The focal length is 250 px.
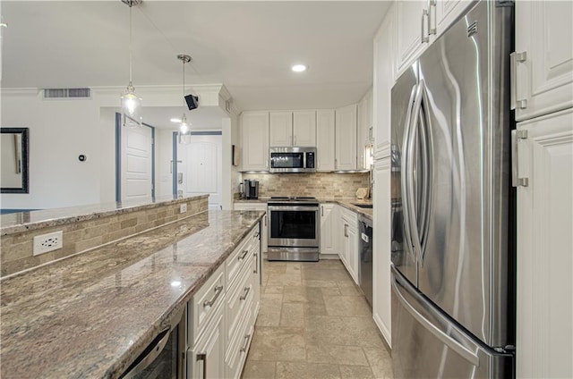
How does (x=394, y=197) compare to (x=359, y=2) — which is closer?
(x=394, y=197)

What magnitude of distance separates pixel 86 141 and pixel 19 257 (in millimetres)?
3273

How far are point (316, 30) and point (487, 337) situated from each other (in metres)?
2.22

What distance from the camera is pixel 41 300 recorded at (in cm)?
67

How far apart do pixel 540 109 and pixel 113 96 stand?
4142mm

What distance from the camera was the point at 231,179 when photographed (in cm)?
379

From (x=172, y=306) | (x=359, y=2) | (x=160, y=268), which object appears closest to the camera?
(x=172, y=306)

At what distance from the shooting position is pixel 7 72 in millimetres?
2889

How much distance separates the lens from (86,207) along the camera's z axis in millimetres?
1382

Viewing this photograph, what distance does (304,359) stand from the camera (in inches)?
67.9

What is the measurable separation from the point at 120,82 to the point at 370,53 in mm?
2976

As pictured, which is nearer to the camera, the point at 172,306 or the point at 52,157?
the point at 172,306

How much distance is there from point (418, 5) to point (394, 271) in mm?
1477

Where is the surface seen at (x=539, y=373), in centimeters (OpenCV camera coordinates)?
(71, 51, 70)

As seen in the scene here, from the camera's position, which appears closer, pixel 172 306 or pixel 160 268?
pixel 172 306

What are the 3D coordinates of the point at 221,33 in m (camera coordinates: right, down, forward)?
(-0.54, -1.31, 2.11)

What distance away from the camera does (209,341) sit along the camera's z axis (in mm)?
961

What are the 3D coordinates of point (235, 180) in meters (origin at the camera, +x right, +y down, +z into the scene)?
(-0.82, -0.15, 4.03)

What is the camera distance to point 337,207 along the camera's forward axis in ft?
12.7

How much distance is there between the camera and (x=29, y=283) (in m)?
0.78

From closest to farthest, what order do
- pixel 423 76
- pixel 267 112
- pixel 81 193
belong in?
pixel 423 76
pixel 81 193
pixel 267 112

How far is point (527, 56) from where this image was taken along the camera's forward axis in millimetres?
725

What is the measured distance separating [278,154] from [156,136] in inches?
98.3
